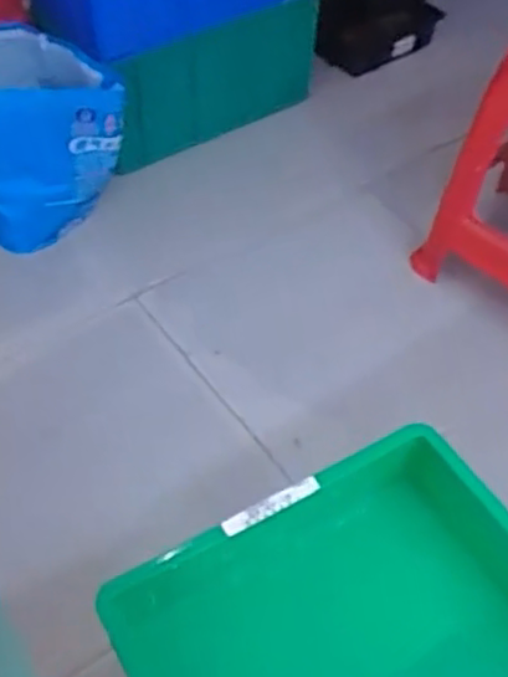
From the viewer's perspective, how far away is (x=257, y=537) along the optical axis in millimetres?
823

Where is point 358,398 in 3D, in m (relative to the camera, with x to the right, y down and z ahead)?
(0.178, 0.102, 1.471)

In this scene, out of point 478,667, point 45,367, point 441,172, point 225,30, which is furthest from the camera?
point 441,172

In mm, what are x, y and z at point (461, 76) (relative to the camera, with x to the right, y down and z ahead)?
(493, -626, 2047)

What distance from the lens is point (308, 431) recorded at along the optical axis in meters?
1.442

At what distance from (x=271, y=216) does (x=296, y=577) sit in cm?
105.8

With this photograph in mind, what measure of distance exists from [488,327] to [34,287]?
33.56 inches

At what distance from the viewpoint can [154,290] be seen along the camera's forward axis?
1608mm

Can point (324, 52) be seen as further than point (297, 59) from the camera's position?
Yes

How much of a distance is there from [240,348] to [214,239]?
27.5cm

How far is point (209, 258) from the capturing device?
1670 millimetres

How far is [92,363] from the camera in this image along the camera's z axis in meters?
1.517

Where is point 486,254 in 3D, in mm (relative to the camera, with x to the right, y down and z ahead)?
(420, -154, 1561)

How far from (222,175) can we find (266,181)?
95 mm

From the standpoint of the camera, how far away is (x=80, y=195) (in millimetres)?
1643

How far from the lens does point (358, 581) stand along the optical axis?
80.4 cm

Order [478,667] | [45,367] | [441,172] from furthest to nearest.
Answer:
[441,172] > [45,367] > [478,667]

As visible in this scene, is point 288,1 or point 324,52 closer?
point 288,1

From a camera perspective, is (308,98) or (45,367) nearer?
(45,367)

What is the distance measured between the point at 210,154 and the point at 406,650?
1.316 metres

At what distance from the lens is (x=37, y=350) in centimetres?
152.3

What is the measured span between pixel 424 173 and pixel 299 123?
0.982 ft

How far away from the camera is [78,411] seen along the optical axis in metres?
1.459
